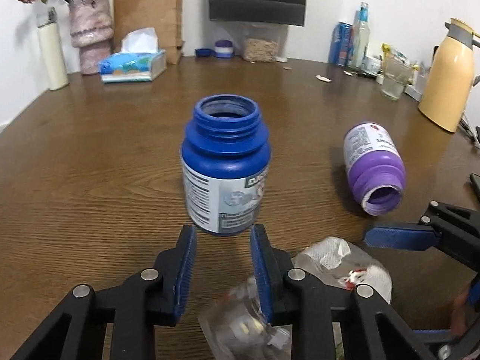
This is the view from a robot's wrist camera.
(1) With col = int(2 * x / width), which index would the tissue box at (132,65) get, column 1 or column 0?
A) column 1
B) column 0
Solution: B)
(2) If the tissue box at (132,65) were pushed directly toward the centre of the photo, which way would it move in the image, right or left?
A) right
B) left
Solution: A)
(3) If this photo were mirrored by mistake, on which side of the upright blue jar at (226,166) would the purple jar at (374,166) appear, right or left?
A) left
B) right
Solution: A)
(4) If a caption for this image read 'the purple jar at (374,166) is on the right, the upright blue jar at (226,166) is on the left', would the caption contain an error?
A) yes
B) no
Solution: B)
